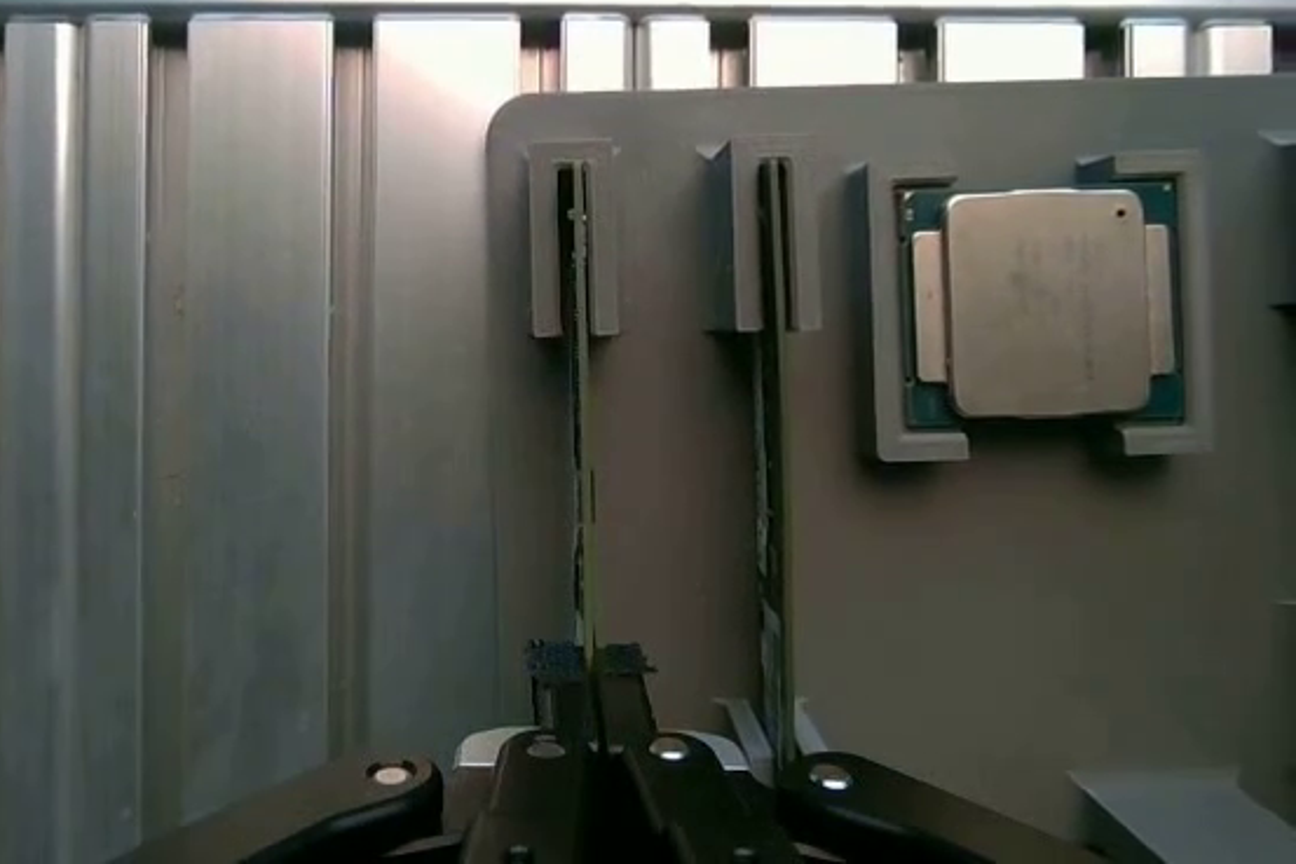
Prompt: Hey, how wide's the square silver processor in cm? Round it. Just the number.
Response: 4

Prompt: What is the depth value of the square silver processor in cm? Round it. Just the number.
Response: 17

Prompt: Taking depth into account, what's the distance between the grey holder plate located at (x=1027, y=612) and the square silver processor located at (x=1048, y=314) in cm? Round it. Just the number.
Response: 6

